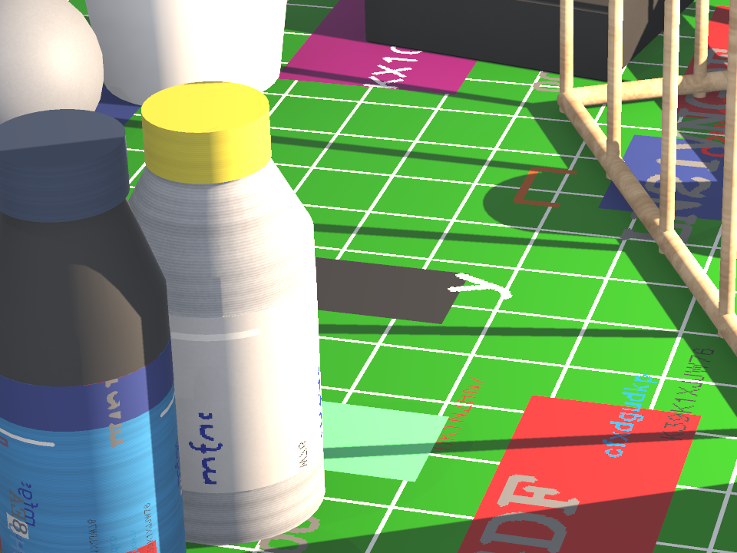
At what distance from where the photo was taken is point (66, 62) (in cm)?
81.4

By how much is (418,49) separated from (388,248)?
0.503 ft

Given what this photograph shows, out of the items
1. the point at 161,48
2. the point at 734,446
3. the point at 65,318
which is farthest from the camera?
the point at 161,48

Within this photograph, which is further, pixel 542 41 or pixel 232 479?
pixel 542 41

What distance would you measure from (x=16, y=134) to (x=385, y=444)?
16.0cm

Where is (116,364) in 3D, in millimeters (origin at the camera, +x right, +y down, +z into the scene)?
(-55, 19, 565)

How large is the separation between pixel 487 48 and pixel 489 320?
188mm

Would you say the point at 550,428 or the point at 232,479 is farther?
the point at 550,428

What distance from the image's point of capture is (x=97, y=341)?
1.838 feet

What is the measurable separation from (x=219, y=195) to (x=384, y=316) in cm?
14.5

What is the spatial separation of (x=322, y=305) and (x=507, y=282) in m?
0.055

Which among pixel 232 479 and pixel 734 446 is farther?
pixel 734 446

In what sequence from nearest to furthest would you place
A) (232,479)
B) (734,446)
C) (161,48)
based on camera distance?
(232,479) → (734,446) → (161,48)

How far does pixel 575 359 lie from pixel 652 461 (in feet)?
0.185

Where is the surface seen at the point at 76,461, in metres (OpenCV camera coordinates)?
(-0.064, 0.041, 0.572)

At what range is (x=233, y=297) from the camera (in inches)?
23.94

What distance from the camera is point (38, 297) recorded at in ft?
1.829

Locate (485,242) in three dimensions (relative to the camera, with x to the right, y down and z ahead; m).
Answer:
(0.035, -0.010, 0.781)

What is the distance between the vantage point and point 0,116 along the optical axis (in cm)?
81.2

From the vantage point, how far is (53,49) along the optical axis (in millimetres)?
812

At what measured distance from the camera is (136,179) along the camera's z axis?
32.59 inches

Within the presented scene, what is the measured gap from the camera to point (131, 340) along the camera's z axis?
0.565 meters

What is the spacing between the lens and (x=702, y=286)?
736mm
